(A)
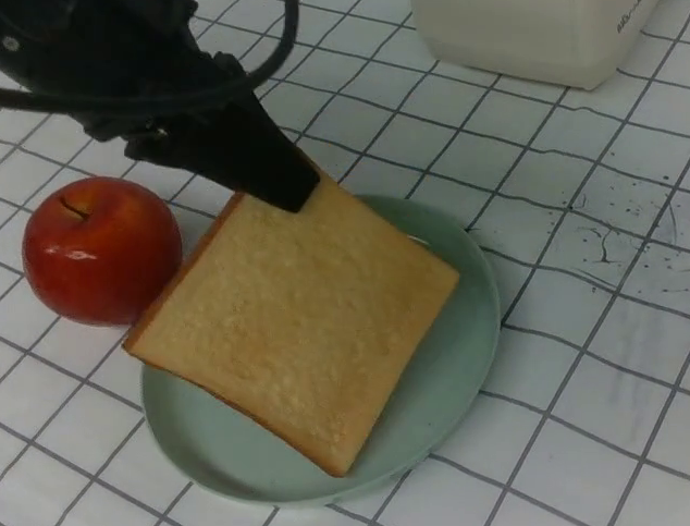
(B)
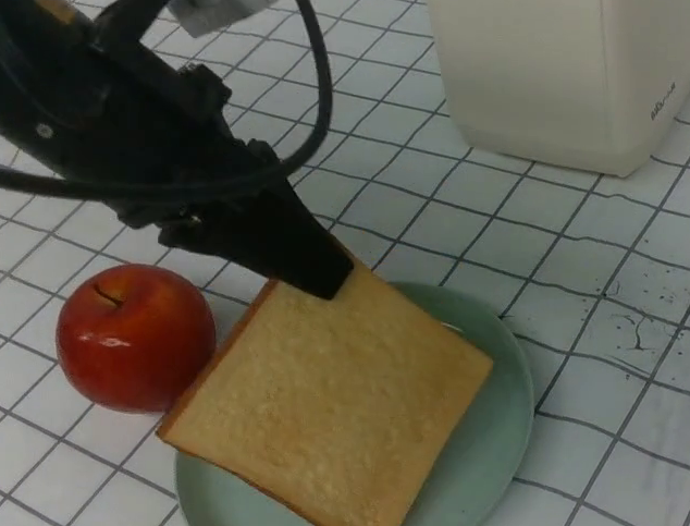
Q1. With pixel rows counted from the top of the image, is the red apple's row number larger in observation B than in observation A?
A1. yes

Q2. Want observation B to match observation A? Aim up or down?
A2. down

